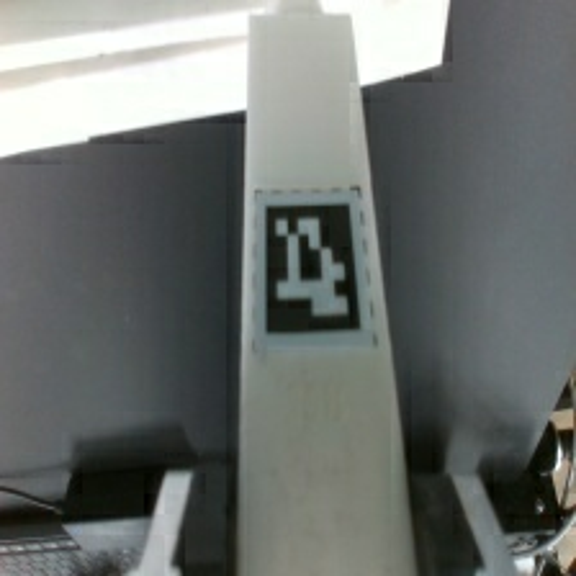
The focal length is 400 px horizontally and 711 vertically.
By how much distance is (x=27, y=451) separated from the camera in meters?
0.42

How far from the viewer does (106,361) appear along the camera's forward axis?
1.160ft

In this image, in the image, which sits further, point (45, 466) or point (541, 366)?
point (45, 466)

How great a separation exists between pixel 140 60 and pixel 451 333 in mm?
272

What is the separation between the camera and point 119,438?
0.42 metres

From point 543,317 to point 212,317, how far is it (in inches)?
10.80

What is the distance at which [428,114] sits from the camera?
0.24 meters

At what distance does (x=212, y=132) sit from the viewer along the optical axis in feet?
0.80

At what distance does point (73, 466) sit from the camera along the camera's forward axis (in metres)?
0.44

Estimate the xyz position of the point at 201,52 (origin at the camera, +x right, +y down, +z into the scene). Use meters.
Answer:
(-0.041, -0.059, 0.183)

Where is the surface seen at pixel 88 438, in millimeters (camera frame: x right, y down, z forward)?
(-207, 89, 416)

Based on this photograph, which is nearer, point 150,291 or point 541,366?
point 150,291

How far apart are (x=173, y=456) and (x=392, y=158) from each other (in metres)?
0.30

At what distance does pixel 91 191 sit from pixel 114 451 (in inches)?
8.70

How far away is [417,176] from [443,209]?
0.03m

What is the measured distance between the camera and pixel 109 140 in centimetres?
24.6

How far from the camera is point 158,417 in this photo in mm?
401

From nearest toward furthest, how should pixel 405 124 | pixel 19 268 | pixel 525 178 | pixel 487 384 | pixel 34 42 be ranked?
pixel 34 42 → pixel 405 124 → pixel 525 178 → pixel 19 268 → pixel 487 384

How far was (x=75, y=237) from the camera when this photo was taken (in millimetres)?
283

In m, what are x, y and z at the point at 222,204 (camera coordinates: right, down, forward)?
(-0.047, -0.030, 0.272)

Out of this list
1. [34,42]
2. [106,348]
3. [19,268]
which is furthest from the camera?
[106,348]

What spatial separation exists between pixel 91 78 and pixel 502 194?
0.25 m

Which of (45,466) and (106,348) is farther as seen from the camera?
(45,466)
